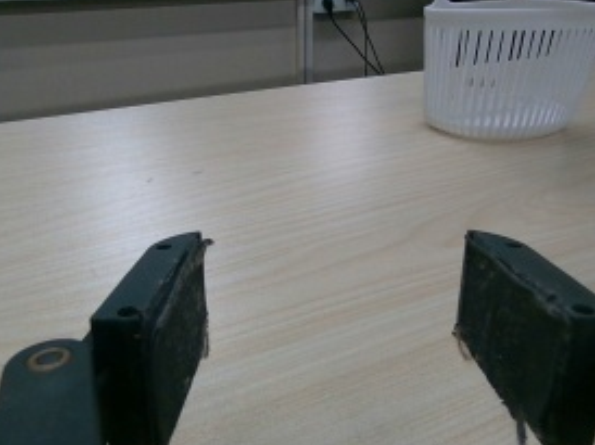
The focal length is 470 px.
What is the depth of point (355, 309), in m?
0.214
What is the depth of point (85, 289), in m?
0.229
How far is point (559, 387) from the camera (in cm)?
7.1
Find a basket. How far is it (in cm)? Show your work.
Position in the image: (515, 68)
Edge pixels: (424, 27), (582, 89)
Apparent size = sqrt((582 - 424)^2 + (89 - 27)^2) = 170 px
Real size: about 13.3 cm
Depth = focal length * real size / apparent size = 470 * 13.3 / 170 = 36.8 cm
